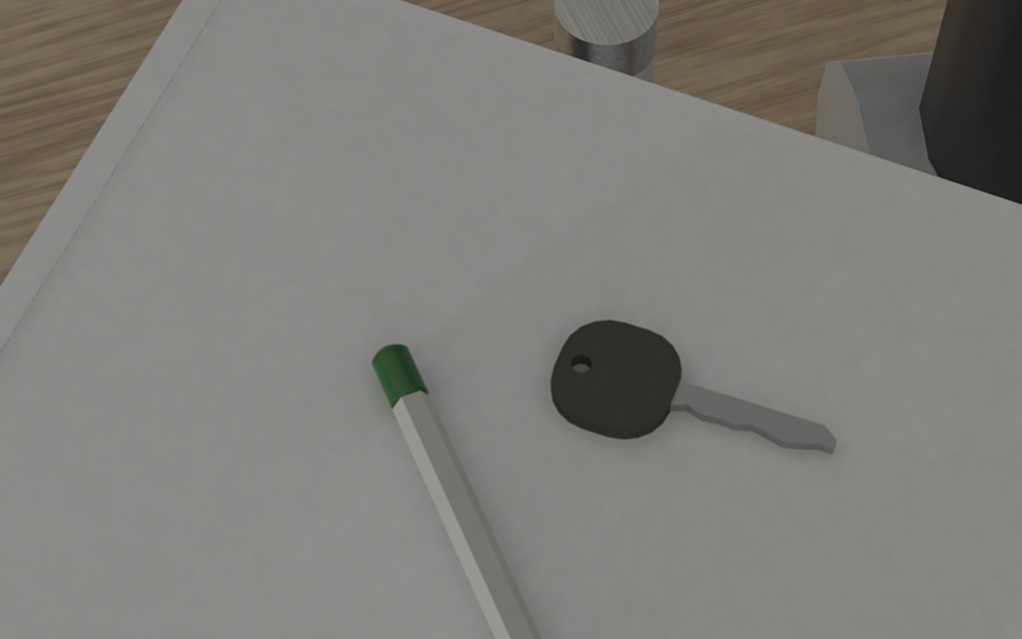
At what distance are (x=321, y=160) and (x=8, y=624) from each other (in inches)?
4.65

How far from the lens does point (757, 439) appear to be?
53.5 cm

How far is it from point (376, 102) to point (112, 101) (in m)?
1.424

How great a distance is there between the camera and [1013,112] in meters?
0.791

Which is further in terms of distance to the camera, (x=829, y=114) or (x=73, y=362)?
(x=829, y=114)

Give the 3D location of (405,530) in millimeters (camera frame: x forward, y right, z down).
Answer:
(525, -20, 39)

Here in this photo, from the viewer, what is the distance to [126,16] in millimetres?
2020

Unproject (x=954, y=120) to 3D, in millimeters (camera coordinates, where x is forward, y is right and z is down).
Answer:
(822, 129, -58)

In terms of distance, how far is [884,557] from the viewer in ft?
1.709

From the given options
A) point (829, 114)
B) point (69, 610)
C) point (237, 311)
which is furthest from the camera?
point (829, 114)

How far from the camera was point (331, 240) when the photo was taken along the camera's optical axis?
1.842ft

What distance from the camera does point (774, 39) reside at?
200.4 centimetres

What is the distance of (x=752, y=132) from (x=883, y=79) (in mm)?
307

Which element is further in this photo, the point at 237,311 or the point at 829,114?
the point at 829,114

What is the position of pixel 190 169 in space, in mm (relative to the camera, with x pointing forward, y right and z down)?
(571, -65, -30)

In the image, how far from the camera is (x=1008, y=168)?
2.672 feet

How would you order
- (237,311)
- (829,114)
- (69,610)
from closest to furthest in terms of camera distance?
(69,610) → (237,311) → (829,114)

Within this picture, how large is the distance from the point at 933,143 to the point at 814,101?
1138 millimetres

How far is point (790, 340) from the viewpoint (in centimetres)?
54.8

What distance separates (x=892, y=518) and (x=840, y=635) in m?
0.027

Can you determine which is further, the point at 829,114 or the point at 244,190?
the point at 829,114

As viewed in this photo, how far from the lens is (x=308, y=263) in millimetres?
558
